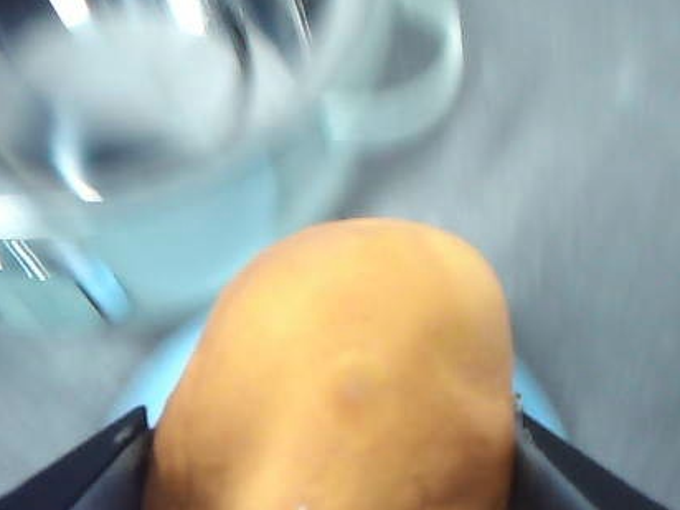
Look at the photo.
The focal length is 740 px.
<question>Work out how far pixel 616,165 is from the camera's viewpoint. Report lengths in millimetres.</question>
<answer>About 402 millimetres.</answer>
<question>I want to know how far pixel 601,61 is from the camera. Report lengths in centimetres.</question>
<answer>Depth: 42.5 centimetres.</answer>
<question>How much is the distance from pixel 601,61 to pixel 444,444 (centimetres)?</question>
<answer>37.5 centimetres</answer>
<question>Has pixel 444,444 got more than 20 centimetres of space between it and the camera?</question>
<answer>Nope</answer>
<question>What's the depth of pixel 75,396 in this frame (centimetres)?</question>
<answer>It's 34.2 centimetres away.</answer>
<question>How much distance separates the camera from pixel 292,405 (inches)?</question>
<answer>I'd estimate 3.8 inches.</answer>
